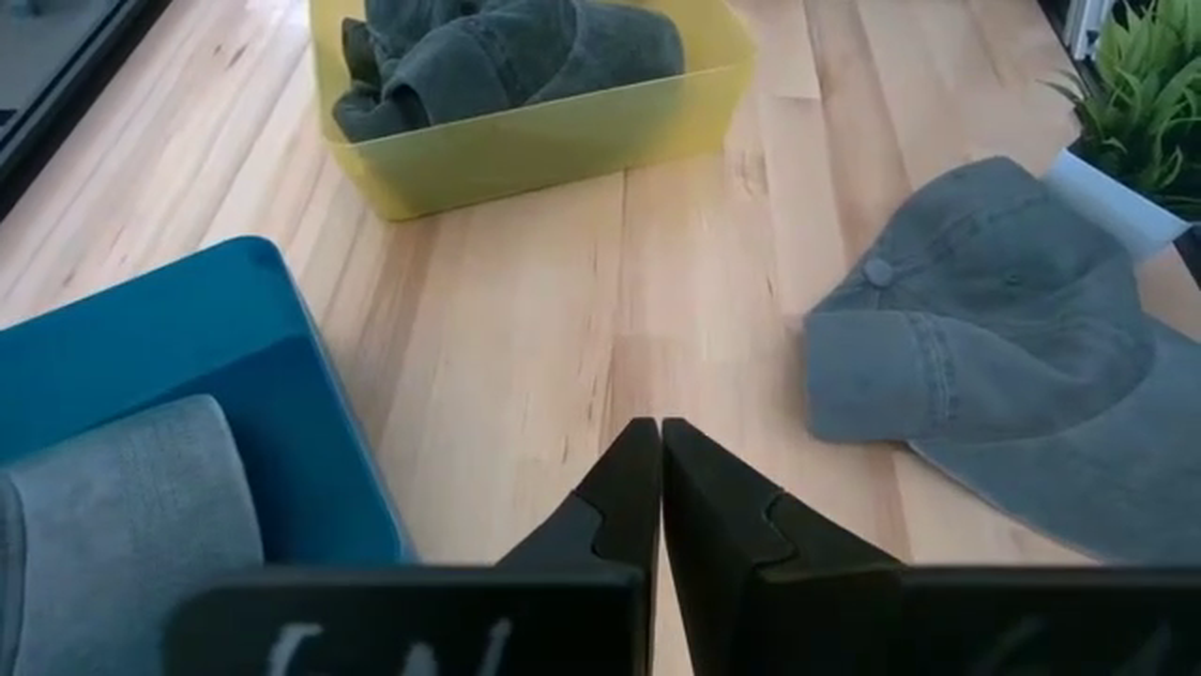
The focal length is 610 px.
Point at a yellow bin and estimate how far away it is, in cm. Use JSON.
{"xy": [432, 169], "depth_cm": 33.8}
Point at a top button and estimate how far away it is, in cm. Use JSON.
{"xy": [877, 271], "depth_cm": 34.0}
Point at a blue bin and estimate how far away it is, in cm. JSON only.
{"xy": [201, 329], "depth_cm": 30.1}
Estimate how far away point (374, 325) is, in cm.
33.7
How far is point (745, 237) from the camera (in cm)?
37.3
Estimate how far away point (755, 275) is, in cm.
35.8
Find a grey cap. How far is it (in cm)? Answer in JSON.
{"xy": [989, 353], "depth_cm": 26.8}
